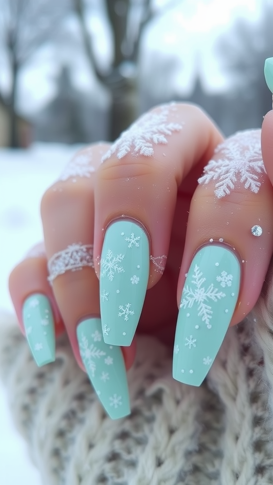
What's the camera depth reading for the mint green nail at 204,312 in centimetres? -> That's 11.5cm.
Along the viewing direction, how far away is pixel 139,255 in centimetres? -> That's 12.0cm.
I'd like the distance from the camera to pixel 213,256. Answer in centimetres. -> Around 11.6cm.
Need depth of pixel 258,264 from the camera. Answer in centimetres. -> That's 11.7cm.
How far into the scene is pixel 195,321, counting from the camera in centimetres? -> Depth: 11.6cm.
